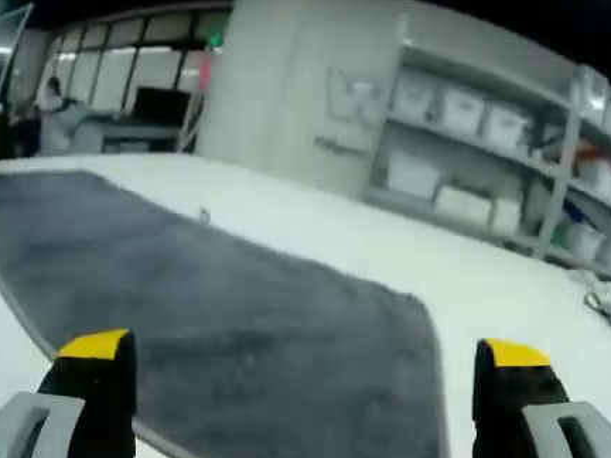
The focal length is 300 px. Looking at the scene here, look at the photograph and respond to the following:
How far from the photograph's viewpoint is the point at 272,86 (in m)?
2.536

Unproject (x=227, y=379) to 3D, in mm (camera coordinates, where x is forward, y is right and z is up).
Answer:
(190, -55, -108)

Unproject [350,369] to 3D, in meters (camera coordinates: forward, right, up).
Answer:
(0.232, 0.038, -0.119)

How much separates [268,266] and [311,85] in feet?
8.521

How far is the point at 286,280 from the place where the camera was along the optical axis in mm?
362

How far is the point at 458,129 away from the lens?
69.47 inches

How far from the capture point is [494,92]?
1999mm

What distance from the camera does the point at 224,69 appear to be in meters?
2.566

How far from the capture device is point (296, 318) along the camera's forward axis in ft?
0.948

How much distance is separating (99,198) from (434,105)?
2.175 meters

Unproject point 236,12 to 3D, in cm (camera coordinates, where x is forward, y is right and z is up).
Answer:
(240.3, -69.3, 219.4)

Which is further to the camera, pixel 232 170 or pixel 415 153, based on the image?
pixel 415 153

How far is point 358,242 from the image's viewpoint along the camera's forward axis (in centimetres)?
58.6

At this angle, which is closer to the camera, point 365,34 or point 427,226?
point 427,226

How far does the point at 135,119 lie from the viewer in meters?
2.456

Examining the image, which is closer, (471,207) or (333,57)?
(471,207)

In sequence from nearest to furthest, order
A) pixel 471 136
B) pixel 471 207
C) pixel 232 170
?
pixel 232 170 < pixel 471 136 < pixel 471 207

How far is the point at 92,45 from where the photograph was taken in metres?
3.580

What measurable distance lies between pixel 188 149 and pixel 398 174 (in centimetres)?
200.0

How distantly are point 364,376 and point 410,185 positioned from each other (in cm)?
217.1

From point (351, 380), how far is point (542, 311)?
0.463 m

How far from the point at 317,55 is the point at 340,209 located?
7.552 feet

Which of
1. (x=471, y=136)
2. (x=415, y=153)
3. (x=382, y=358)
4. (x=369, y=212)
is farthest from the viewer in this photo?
(x=415, y=153)
